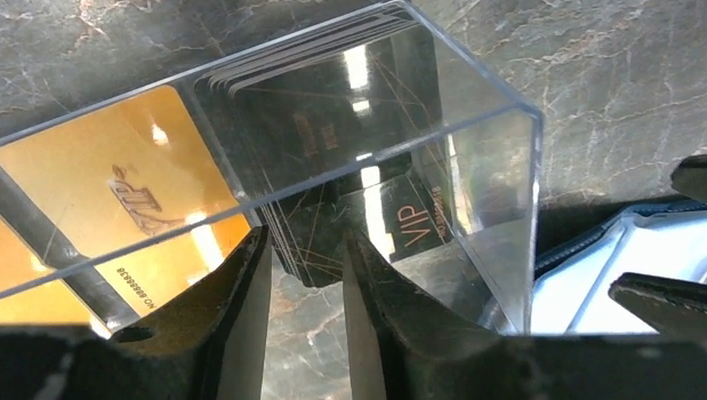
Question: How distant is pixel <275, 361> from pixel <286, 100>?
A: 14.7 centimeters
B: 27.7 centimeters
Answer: A

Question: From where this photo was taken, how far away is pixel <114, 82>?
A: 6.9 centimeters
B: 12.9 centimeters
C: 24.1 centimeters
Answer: B

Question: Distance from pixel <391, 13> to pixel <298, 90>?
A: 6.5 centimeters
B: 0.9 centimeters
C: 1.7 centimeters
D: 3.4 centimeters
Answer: D

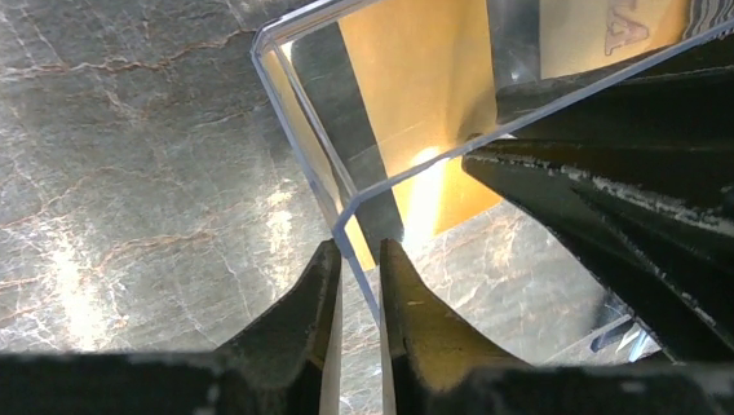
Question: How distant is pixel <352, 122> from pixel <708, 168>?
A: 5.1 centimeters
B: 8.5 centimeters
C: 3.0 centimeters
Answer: B

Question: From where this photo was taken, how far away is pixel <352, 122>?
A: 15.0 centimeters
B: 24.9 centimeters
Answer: A

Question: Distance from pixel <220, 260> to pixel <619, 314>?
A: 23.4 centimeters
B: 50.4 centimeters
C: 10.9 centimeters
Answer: A

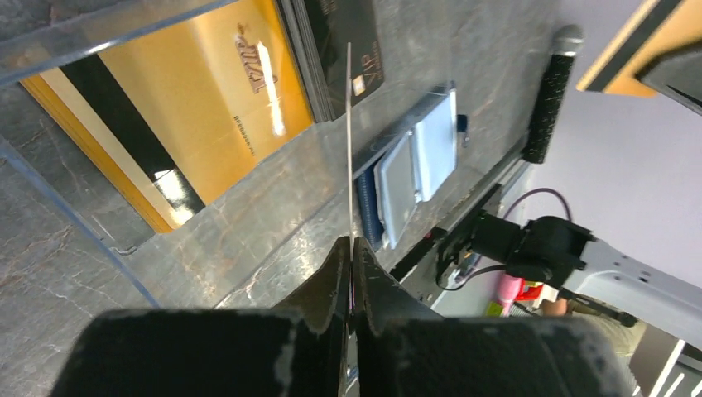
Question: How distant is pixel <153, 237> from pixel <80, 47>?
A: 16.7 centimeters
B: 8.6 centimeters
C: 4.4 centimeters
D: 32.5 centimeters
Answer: B

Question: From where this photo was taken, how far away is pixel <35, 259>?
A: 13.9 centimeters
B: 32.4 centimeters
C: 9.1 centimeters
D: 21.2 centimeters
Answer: A

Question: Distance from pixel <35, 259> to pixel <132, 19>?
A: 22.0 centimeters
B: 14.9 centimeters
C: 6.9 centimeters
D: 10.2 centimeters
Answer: D

